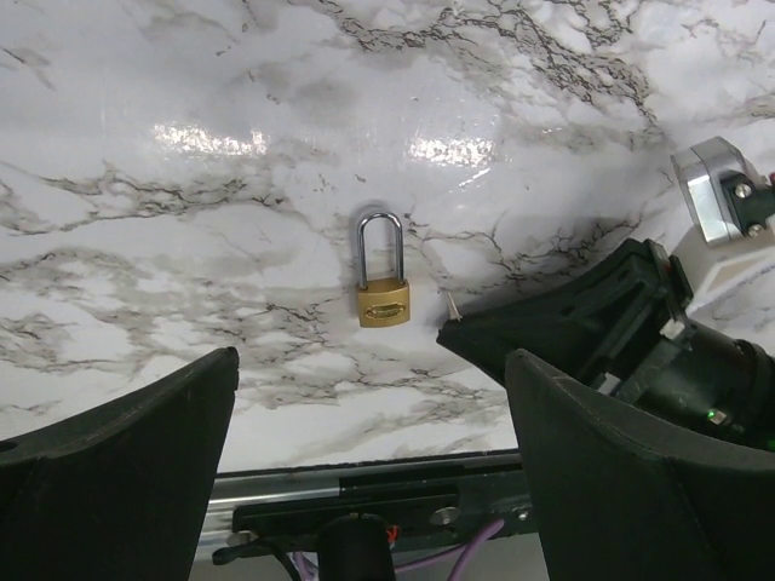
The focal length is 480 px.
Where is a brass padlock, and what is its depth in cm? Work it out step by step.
Pixel: (383, 297)
Edges: (359, 271), (403, 268)
Size in pixels = √((403 − 359)² + (271 − 268)²) = 44 px
Real size ≈ 2.6 cm
Depth = focal length × real size / size in pixels = 480 × 2.6 / 44 = 28.4 cm
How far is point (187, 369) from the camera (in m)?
0.120
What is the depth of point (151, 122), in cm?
19.8
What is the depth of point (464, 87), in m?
0.216
